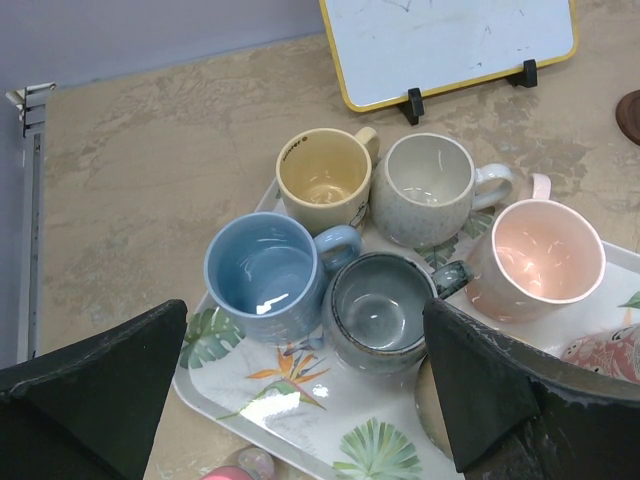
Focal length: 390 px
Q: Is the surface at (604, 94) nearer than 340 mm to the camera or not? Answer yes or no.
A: no
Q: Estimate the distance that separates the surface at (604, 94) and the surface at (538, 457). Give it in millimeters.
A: approx. 553 mm
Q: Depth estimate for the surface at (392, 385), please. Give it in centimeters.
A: approx. 34.7 cm
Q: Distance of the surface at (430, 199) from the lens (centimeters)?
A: approx. 38.9 cm
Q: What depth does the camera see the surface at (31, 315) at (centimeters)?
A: approx. 40.1 cm
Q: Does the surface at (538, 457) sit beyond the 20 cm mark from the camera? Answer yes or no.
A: no
